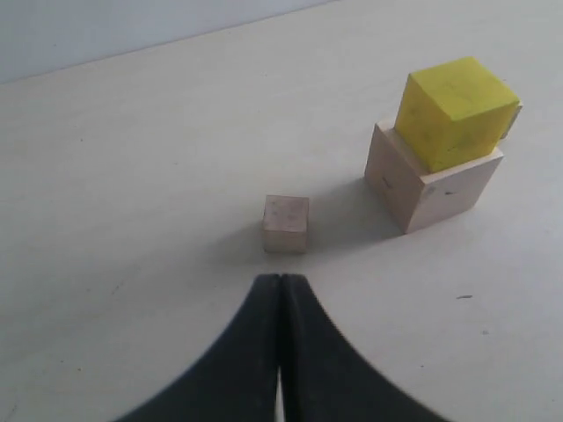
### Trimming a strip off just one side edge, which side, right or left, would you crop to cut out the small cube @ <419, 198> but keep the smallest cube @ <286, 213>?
Right.

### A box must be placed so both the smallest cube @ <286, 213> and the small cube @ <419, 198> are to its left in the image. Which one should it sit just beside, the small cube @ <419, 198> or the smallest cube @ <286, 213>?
The small cube.

